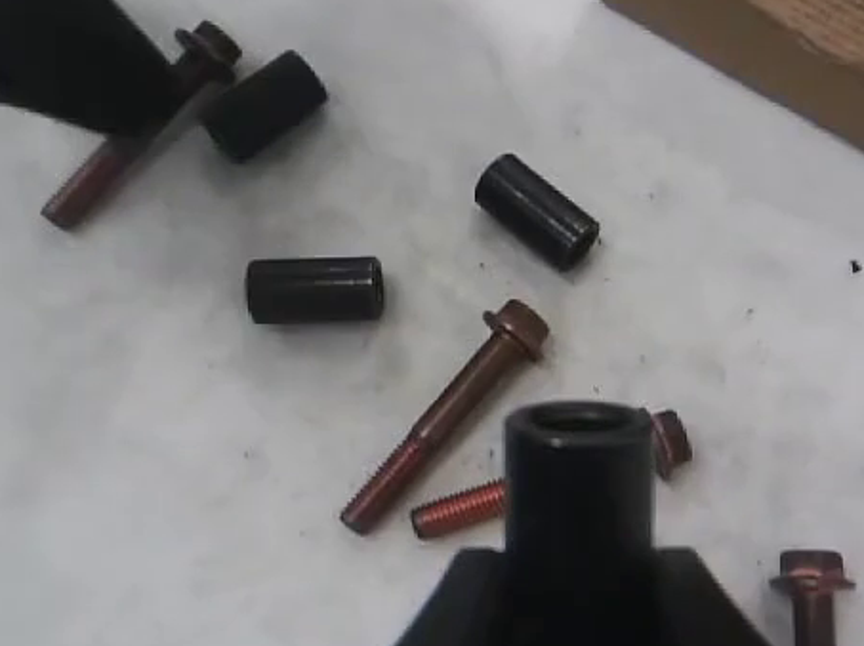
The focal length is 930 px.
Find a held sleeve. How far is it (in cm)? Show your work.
Position in the image: (578, 553)
Endpoints: (508, 560), (651, 560)
Apparent size = 651 − 508 = 143 px
True size ≈ 1.6 cm
Distance from the camera = focal length × true size / apparent size = 930 × 1.6 / 143 = 10.4 cm
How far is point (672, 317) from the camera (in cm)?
26.6
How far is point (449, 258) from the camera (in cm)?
27.1
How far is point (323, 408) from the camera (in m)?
0.256
